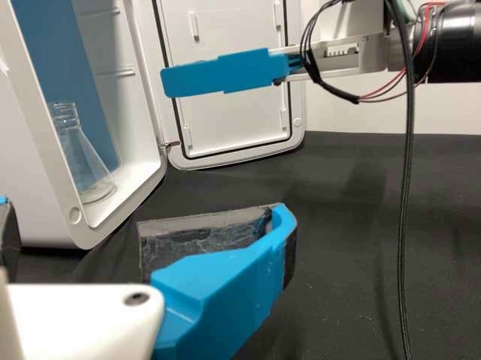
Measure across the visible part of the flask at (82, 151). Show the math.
Actual size ≈ 13.9 cm
Edges: (66, 102), (99, 199)
Apparent size = √((99 − 66)² + (199 − 102)²) = 102 px
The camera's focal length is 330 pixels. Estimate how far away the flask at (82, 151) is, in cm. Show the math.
Depth = focal length × actual size ÷ apparent size = 330 × 13.9 ÷ 102 = 45.0 cm
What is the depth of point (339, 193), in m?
0.480
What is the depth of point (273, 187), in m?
0.523
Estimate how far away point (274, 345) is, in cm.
26.6
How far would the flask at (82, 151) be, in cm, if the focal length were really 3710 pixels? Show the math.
Depth = focal length × actual size ÷ apparent size = 3710 × 13.9 ÷ 102 = 505.6 cm
